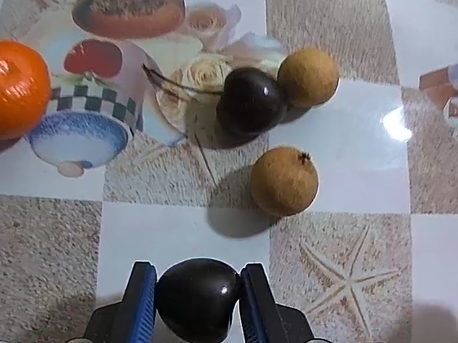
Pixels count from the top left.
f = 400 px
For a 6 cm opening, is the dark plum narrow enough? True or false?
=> True
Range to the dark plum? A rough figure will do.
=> 11 cm
